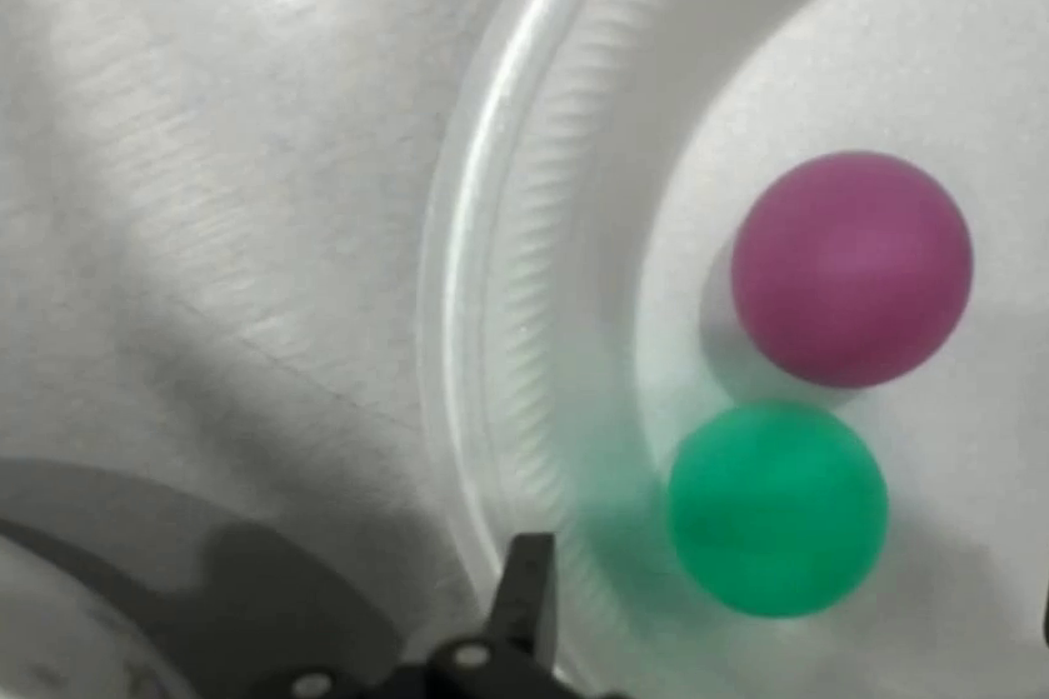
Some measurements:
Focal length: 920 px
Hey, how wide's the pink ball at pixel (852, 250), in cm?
4.0 cm

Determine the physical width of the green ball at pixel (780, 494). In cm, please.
4.0 cm

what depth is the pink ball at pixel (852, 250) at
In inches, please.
5.8 in

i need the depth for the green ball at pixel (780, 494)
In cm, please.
16.2 cm

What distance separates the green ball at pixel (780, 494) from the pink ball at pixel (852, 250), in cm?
4.4 cm

